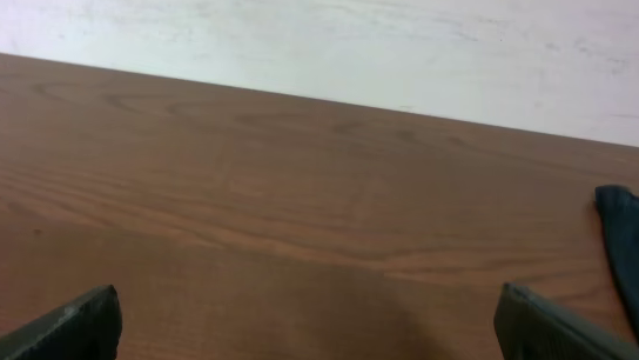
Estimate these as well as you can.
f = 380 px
> Depth of the spot at pixel column 512, row 41 minus depth of the spot at pixel column 94, row 205 (inches)? Roughly is fine. Just the number.
7
> Find the real distance, not the image one, between the spot at pixel column 134, row 281 and the spot at pixel column 0, row 330. Report lengths in inches. Roughly is fine. Just the number.
3
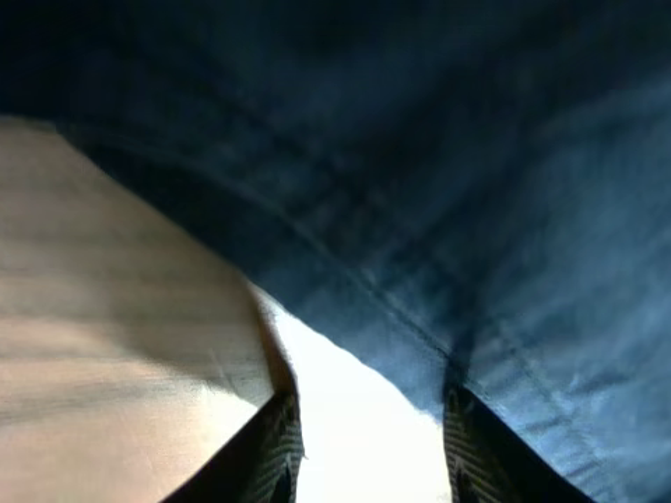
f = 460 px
> Find the real distance, not the image one, between the spot at pixel column 95, row 377 and the spot at pixel column 506, row 249. Report lengths in inches. Roughly is fine. Just the number.
3
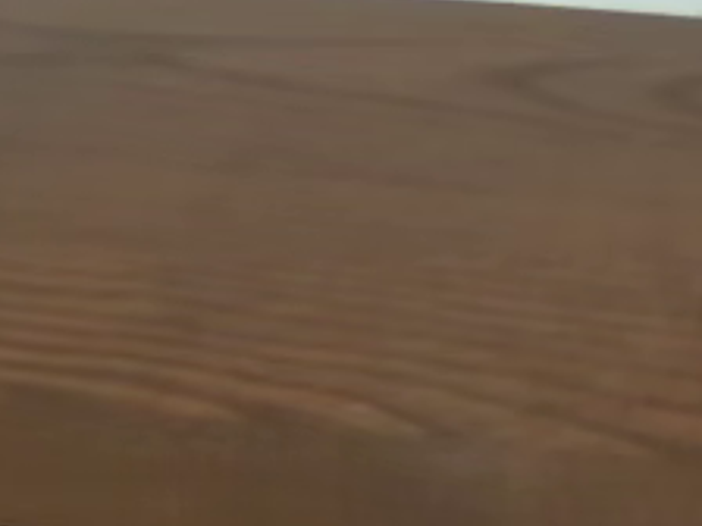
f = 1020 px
> Find the real distance, not the image one, between the spot at pixel column 556, row 139 and the spot at pixel column 180, row 508. Report lengths in inches. Roughly is fine. Just the number.
10
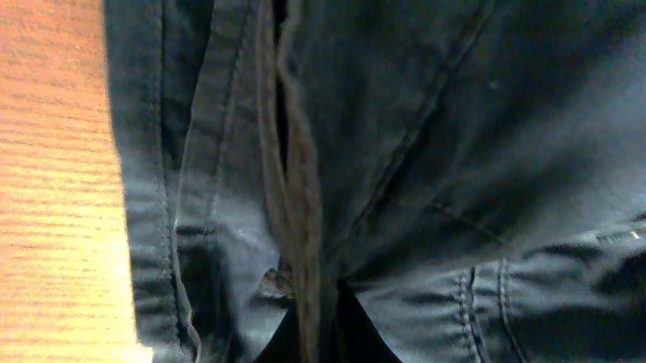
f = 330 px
> Find the real distance, not the image one, between the spot at pixel column 243, row 109 and the spot at pixel column 16, row 185. Report lengths in inches. Roughly is fine. Just the number.
3
